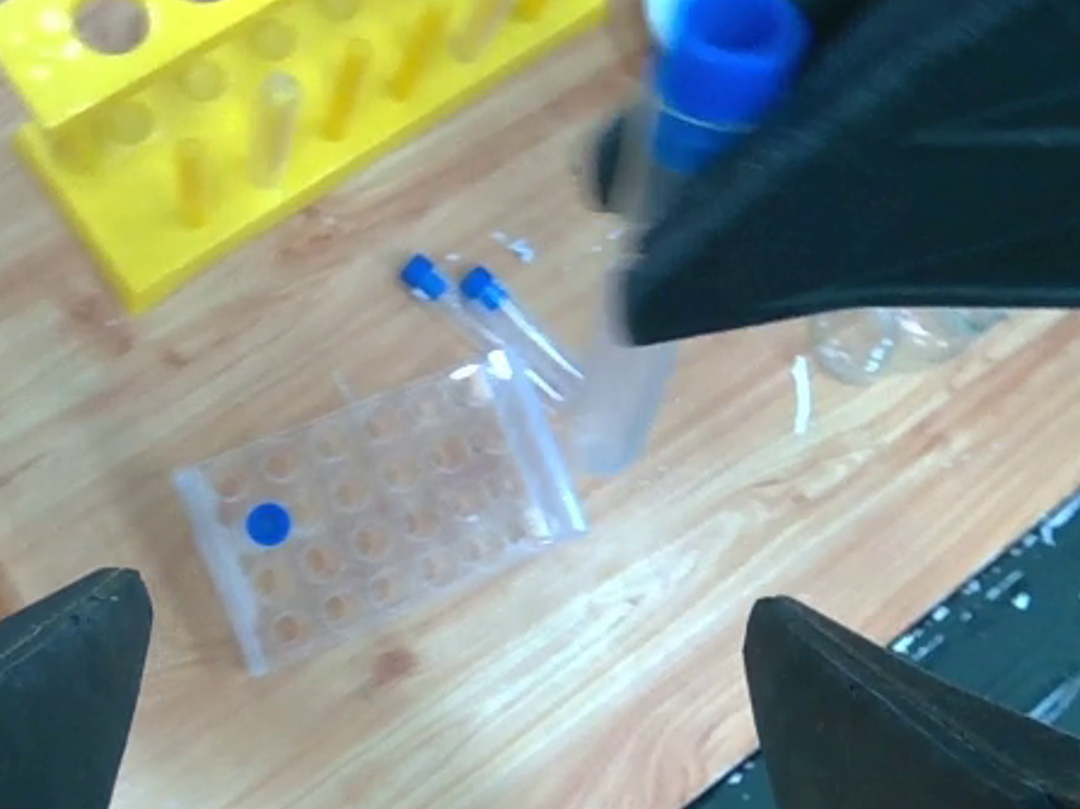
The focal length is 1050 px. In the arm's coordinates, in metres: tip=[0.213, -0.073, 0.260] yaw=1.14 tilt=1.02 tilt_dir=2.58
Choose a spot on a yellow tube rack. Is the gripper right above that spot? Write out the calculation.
Yellow tube rack: pixel (373, 1)
Spot straight below the gripper: (311, 604)
Error right in the picture ≈ 0.015 m
Error up in the picture ≈ 0.234 m
Picture right, in the arm's axes = (cos(yaw), sin(yaw)) = (cos(1.14), sin(1.14)) = (0.418, 0.909)
Picture up, in the arm's axes = (-sin(yaw), cos(yaw)) = (-0.909, 0.418)
Move = error right * picture right + error up * picture up = 0.015 * (0.418, 0.909) + 0.234 * (-0.909, 0.418) = (-0.206, 0.111) m
Target = tip + move = (0.213, -0.073) + (-0.206, 0.111) = (0.007, 0.038) m
Distance to move = sqrt((-0.206)^2 + 0.111^2) = 0.234 m
Lined up (within 0.02 m)? 0.234 >= 0.02, so no
